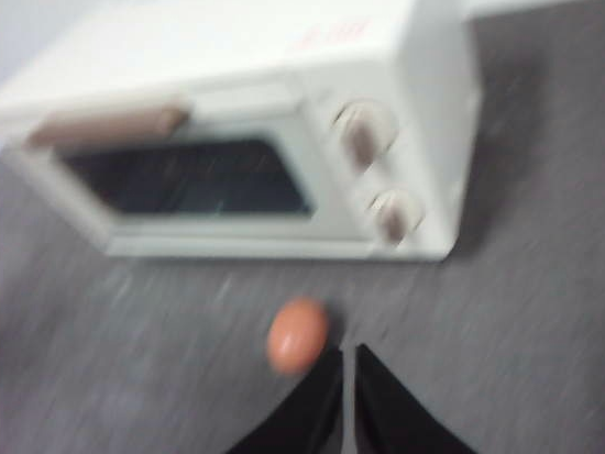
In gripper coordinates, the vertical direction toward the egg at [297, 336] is down.
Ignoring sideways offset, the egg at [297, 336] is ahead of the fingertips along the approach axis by 21 centimeters.
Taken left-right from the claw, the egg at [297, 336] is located 4 centimeters left.
